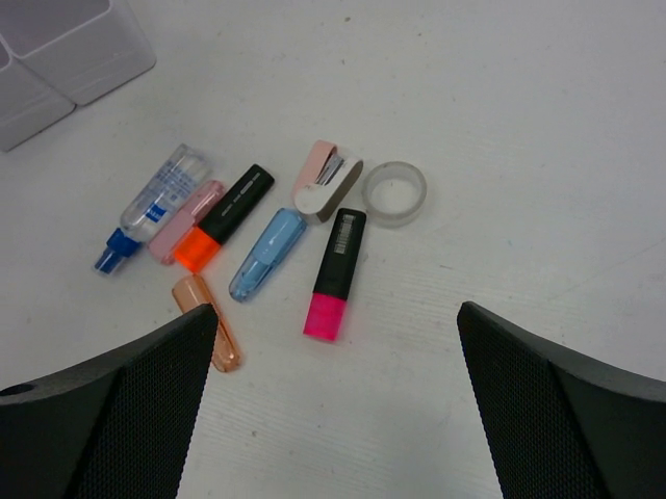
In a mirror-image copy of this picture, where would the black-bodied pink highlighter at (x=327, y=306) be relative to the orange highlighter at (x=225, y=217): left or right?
Left
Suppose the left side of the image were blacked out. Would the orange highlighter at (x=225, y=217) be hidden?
Yes
